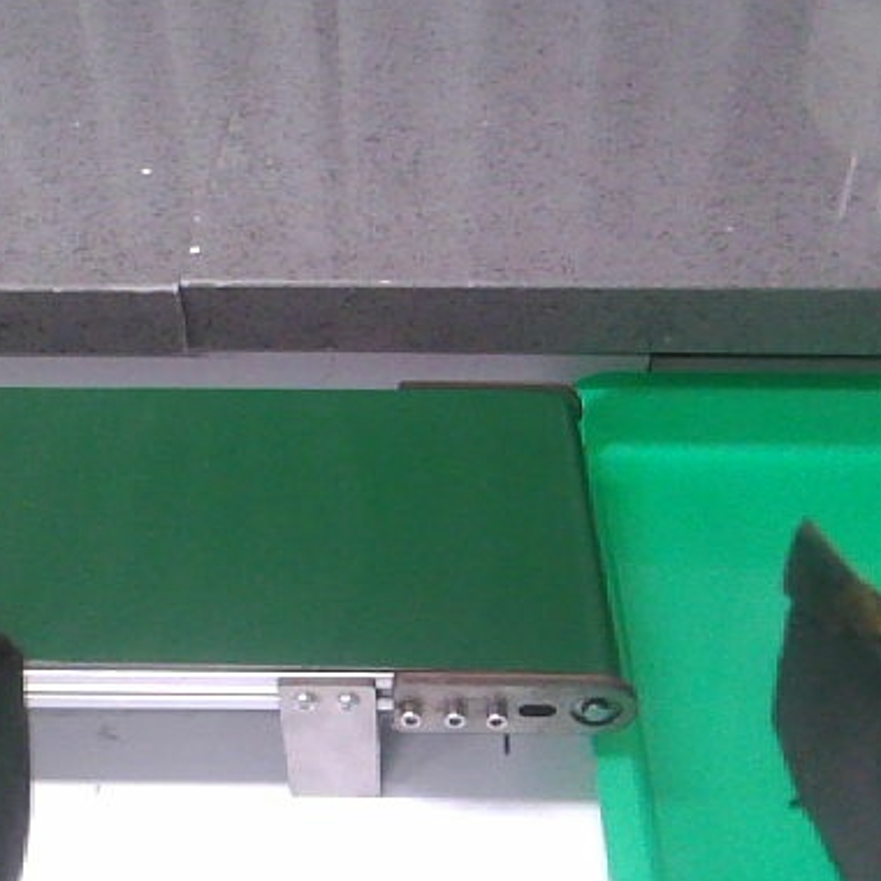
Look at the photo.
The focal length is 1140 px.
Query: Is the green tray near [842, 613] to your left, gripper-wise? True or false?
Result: false
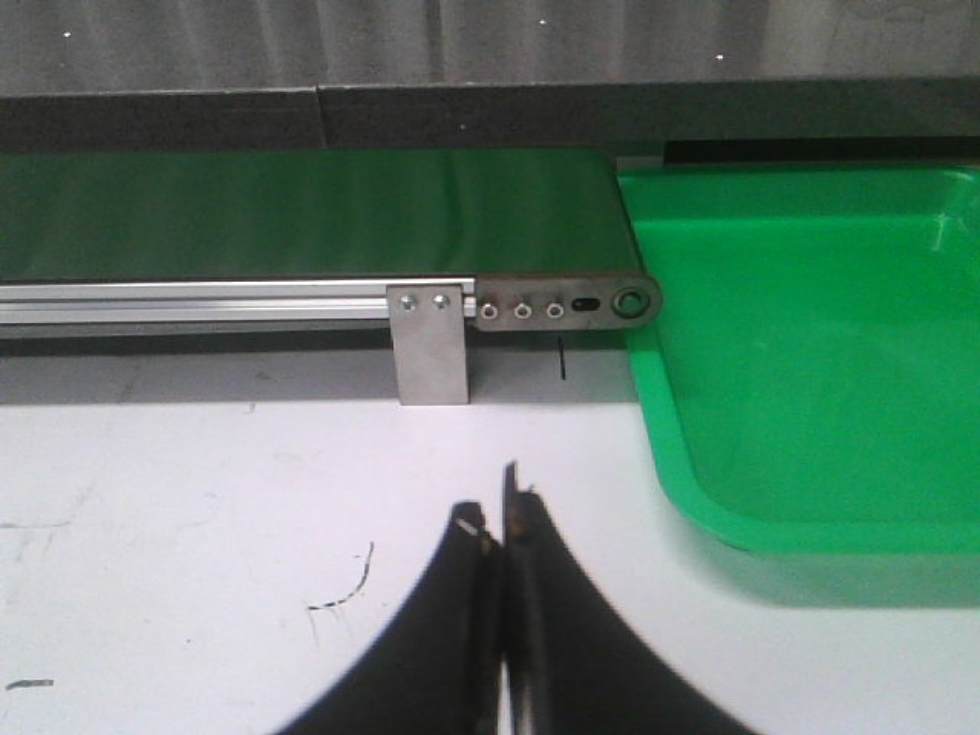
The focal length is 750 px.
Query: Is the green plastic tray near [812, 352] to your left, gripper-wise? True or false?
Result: false
